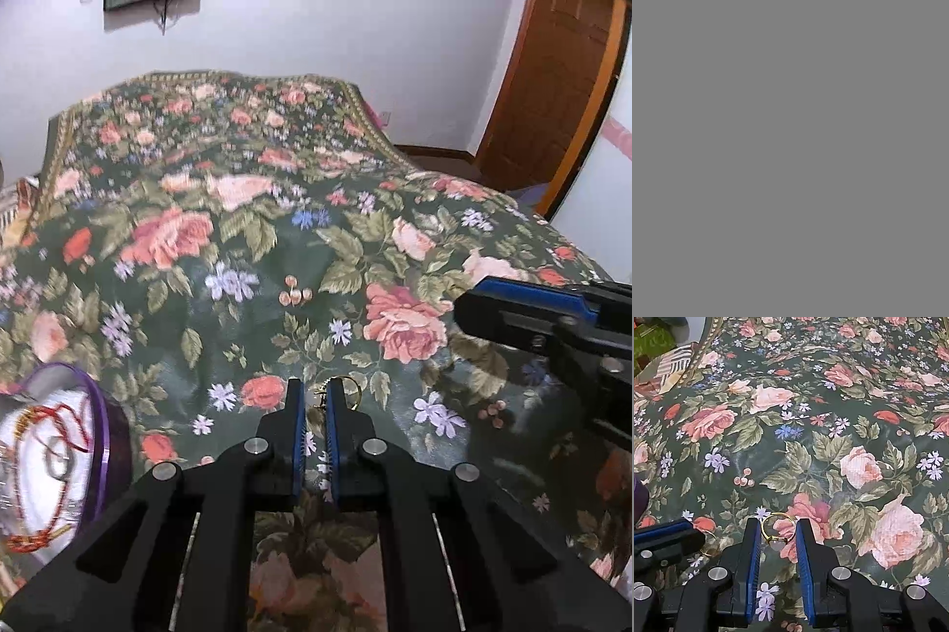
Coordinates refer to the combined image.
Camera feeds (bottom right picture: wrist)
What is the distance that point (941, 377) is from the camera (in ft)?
1.409

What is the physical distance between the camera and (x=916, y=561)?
0.117 meters

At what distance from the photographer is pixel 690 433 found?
0.245 meters

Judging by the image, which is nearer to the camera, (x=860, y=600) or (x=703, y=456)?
(x=860, y=600)

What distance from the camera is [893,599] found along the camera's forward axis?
69 millimetres

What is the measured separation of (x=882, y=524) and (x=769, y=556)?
0.084 metres

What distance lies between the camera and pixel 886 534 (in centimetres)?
14.0

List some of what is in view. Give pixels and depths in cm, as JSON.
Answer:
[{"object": "bed", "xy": [861, 426], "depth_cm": 20.5}, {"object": "pale stone", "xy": [776, 545], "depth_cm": 18.0}]

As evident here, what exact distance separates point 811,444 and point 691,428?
134 millimetres

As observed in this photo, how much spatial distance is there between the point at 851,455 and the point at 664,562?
15.9 centimetres

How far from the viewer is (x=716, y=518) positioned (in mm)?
206

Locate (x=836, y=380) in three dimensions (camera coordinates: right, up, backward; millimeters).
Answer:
(67, 138, -340)

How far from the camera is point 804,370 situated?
353 millimetres

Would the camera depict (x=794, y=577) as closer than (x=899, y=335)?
Yes

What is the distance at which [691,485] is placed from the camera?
0.222 metres

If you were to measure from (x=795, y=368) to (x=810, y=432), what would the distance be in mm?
193

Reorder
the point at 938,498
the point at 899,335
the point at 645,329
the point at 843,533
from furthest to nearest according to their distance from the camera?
1. the point at 645,329
2. the point at 899,335
3. the point at 843,533
4. the point at 938,498

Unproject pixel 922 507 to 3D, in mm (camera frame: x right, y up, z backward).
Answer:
(83, -21, -139)
